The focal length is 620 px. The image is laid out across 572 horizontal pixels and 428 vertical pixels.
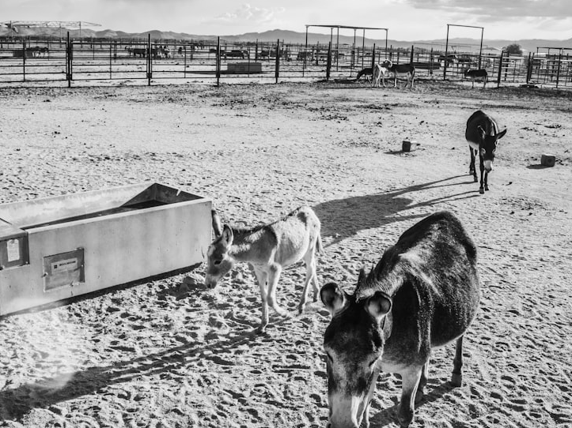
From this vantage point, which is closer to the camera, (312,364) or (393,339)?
(393,339)

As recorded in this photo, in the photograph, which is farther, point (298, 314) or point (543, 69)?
point (543, 69)

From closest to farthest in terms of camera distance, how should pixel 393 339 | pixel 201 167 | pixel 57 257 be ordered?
1. pixel 393 339
2. pixel 57 257
3. pixel 201 167

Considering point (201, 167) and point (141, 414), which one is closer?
point (141, 414)

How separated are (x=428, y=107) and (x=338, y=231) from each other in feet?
53.0

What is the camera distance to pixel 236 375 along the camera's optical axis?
17.0 ft

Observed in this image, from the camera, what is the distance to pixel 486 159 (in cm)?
1161

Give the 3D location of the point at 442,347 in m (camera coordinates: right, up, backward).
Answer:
(1.46, -1.25, -5.80)

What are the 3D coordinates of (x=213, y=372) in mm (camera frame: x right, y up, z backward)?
(-618, -1345, -5203)

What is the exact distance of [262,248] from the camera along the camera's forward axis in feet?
19.6

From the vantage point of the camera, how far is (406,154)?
14666 mm

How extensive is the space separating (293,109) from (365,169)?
348 inches

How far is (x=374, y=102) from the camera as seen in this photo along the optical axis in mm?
24551

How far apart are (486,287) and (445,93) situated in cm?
2393

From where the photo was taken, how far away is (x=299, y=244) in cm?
629

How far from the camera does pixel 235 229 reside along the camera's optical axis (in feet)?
19.0

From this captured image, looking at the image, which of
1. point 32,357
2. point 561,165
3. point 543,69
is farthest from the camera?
point 543,69

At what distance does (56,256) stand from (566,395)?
4.82 meters

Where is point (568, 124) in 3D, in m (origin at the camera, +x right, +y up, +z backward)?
(9.02, 2.87, -20.07)

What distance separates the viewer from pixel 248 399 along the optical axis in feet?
15.8

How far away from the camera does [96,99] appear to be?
70.7 ft

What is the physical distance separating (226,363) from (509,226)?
589cm

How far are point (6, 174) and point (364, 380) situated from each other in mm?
8986
